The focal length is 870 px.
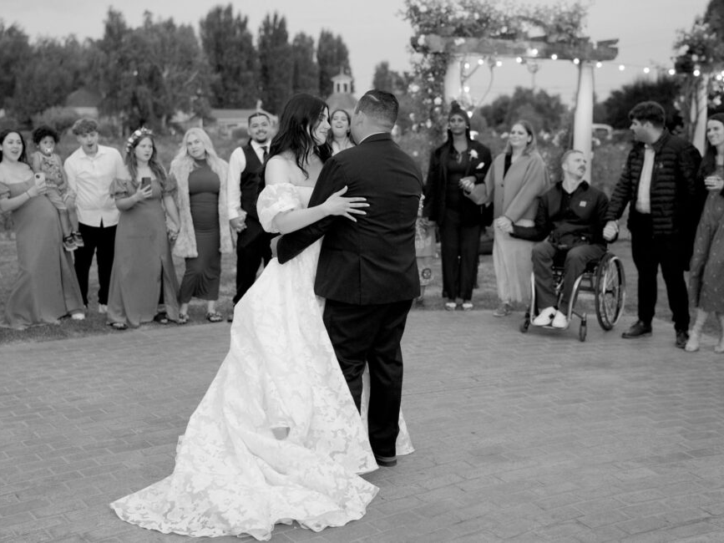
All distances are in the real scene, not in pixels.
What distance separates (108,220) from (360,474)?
16.1 ft

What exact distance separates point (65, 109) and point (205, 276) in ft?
229

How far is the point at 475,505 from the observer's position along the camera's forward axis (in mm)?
4169

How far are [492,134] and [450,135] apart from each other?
70.1 ft

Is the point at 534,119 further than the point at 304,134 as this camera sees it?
Yes

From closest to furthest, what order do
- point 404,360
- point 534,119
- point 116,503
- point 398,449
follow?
point 116,503 → point 398,449 → point 404,360 → point 534,119

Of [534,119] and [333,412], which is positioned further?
[534,119]

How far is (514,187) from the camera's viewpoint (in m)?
8.67

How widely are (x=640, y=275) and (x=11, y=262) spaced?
8.51m

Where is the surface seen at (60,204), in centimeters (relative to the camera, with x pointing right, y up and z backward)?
(-286, 64, -817)

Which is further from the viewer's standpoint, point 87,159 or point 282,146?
point 87,159

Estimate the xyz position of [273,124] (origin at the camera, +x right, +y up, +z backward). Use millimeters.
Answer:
(-854, 1421, -8354)

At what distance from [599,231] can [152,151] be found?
419 centimetres

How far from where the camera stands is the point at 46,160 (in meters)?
8.23

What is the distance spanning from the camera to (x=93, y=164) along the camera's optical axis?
8328 millimetres

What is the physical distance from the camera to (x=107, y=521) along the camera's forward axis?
3906 millimetres

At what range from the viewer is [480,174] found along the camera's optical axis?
360 inches

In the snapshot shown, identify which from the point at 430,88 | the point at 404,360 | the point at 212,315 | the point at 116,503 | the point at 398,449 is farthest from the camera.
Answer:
the point at 430,88

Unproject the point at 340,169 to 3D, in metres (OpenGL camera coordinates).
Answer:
(-0.11, 0.49, -4.19)

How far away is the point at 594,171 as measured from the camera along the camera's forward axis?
19.7m

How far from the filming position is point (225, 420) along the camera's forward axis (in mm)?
4178

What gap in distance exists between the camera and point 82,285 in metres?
8.87

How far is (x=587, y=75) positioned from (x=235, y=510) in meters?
12.7
